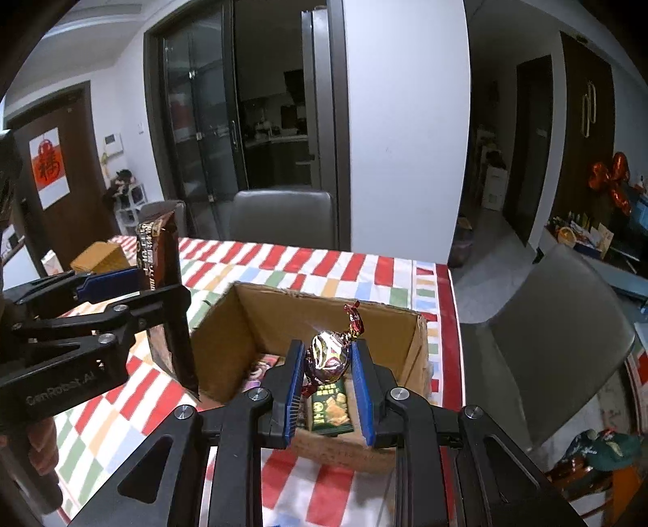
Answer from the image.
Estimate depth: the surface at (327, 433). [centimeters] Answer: 27.1 centimeters.
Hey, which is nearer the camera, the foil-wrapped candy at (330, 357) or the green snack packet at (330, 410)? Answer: Pretty sure it's the foil-wrapped candy.
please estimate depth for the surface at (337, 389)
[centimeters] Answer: The depth is 31.6 centimeters.
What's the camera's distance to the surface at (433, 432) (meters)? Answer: About 0.058 meters from the camera.
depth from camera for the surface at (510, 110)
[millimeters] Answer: I'd estimate 1967 millimeters.
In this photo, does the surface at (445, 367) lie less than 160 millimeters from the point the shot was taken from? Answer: No
